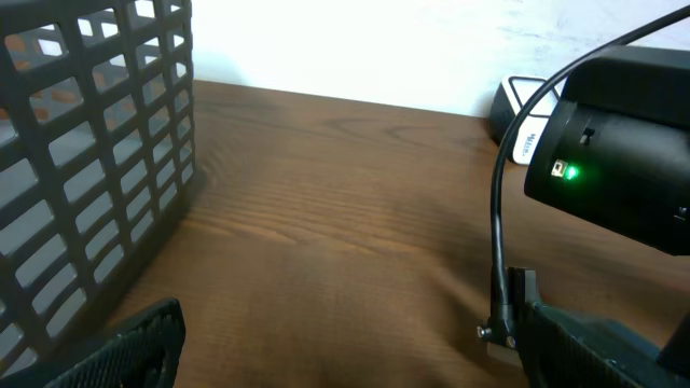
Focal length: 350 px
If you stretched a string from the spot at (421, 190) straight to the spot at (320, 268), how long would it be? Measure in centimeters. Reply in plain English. Straight-line distance, the spot at (421, 190) to the spot at (320, 268): 17 cm.
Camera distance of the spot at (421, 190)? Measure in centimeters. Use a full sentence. The camera sees the spot at (421, 190) at a depth of 42 cm.
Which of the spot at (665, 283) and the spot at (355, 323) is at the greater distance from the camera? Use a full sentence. Between the spot at (665, 283) and the spot at (355, 323), the one lying at greater depth is the spot at (665, 283).
